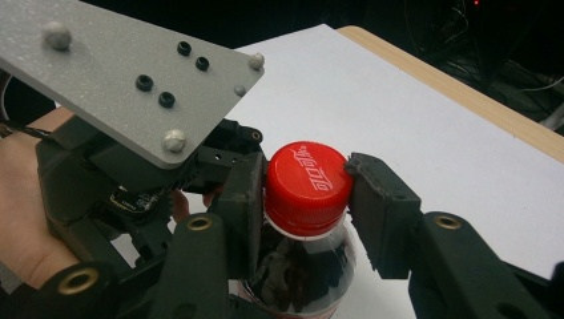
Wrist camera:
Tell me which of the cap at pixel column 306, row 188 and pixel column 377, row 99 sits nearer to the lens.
The cap at pixel column 306, row 188.
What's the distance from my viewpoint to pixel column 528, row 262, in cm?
27.1 cm.
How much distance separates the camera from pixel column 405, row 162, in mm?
350 mm.
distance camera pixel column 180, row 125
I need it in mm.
91 mm.
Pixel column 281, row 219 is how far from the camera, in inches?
3.6 in.
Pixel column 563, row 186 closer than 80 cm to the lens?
Yes.
